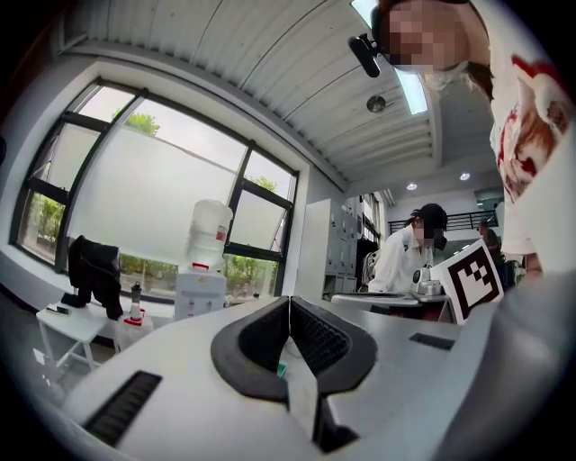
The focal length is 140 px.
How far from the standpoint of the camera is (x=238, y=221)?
1653 mm

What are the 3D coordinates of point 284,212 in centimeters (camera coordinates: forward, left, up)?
(216.7, 6.5, 27.1)

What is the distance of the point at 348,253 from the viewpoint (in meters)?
1.836

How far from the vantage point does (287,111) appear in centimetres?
152.2

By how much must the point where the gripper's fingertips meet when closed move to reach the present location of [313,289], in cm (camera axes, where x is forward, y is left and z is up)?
(135.6, -27.4, -63.1)

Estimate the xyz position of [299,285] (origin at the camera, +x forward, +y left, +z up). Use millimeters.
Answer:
(1645, -131, -713)

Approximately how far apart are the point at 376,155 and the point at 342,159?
24.66 inches

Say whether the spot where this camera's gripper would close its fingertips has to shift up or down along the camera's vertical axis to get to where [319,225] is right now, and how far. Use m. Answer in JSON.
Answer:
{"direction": "up", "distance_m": 0.106}

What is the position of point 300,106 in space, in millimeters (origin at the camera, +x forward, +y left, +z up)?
(1435, -149, 1634)

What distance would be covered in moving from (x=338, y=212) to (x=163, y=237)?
81.33 inches

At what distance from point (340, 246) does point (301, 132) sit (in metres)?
1.819

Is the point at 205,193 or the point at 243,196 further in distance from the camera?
the point at 243,196

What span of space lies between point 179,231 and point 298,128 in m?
2.116

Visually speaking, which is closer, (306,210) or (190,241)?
(190,241)

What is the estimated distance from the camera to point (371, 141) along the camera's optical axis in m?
1.748

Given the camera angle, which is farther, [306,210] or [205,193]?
[306,210]

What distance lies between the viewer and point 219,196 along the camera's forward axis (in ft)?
4.937

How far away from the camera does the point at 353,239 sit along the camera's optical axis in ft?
6.481

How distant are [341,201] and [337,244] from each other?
155.5cm

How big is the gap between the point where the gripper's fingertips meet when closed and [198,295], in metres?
0.856

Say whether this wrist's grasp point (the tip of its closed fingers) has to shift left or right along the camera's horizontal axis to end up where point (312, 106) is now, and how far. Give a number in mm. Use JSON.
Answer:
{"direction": "right", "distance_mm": 304}

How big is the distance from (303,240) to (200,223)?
4.242 feet

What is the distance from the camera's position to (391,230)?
22.907 feet

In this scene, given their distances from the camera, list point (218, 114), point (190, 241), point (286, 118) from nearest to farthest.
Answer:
point (190, 241) < point (218, 114) < point (286, 118)

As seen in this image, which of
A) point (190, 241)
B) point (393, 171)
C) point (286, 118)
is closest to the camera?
point (190, 241)

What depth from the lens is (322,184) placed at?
93.69 inches

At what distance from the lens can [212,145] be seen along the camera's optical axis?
1.450 metres
